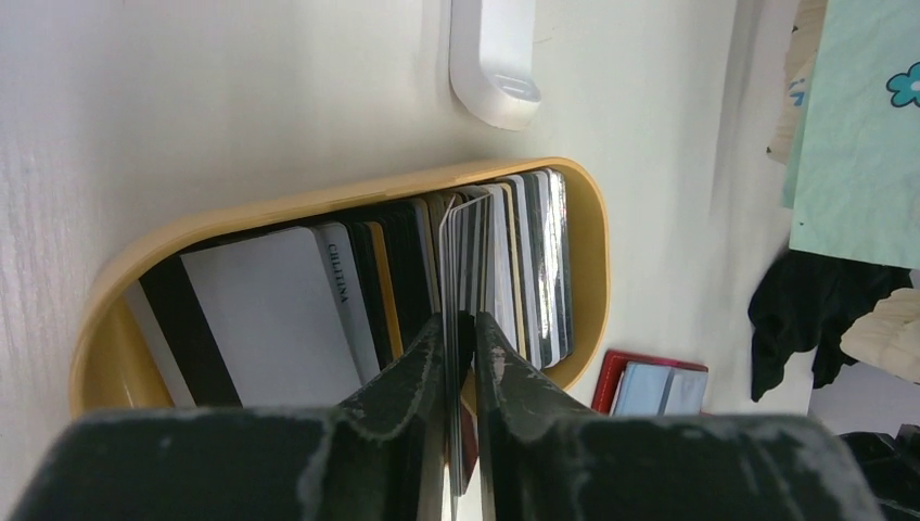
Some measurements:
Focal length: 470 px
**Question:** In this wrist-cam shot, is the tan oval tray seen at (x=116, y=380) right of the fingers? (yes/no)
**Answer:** No.

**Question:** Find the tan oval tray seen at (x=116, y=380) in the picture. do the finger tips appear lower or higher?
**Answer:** Higher.

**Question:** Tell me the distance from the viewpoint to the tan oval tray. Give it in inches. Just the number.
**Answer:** 5

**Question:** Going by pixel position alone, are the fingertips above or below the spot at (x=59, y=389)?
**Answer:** Above.

